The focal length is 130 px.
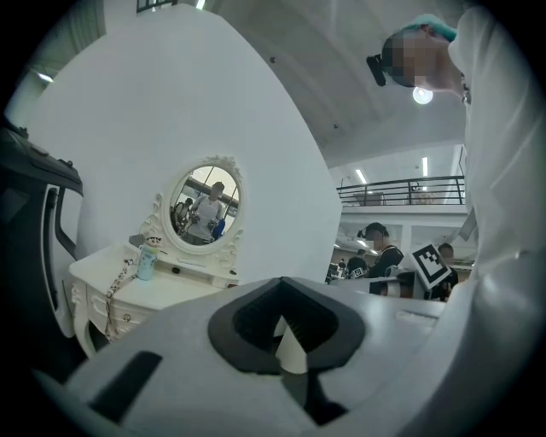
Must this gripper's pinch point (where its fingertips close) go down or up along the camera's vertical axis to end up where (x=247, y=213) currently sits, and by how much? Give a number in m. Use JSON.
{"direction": "up", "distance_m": 0.082}

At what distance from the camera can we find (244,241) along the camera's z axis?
3.094 ft

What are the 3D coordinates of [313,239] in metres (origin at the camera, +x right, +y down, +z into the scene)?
(0.426, 0.256, 1.459)

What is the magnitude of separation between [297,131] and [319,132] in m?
4.182

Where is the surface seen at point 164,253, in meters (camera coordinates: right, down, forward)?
(-0.677, 0.213, 0.610)

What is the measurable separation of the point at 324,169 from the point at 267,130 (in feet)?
3.043

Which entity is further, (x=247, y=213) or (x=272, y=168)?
(x=272, y=168)

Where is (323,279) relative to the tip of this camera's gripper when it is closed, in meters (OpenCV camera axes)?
(0.656, 0.832, 1.560)

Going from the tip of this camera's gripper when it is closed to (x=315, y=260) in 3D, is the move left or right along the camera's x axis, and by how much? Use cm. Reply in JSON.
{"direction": "right", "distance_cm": 46.2}

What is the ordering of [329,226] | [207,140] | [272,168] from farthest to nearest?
1. [329,226]
2. [272,168]
3. [207,140]

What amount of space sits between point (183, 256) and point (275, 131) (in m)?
1.264

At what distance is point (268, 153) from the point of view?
103.8 cm

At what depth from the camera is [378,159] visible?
11.974 ft

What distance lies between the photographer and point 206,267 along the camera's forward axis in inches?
29.33

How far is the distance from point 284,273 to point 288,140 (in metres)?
1.331

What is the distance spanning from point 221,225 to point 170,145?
0.638 meters

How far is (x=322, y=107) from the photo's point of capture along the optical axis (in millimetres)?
3524

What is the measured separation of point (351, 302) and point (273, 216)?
1038 millimetres

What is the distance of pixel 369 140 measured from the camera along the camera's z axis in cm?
350.5

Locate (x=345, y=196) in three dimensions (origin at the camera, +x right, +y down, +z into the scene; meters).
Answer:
(2.345, -0.722, 4.107)

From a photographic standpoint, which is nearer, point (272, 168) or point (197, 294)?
point (197, 294)

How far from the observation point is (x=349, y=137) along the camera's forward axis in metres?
3.908

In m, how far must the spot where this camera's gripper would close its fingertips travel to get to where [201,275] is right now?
0.841

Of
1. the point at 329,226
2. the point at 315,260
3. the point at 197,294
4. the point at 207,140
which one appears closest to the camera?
the point at 197,294

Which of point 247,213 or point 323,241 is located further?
point 323,241

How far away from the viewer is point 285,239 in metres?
1.188

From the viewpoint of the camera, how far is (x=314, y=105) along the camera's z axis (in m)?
3.549
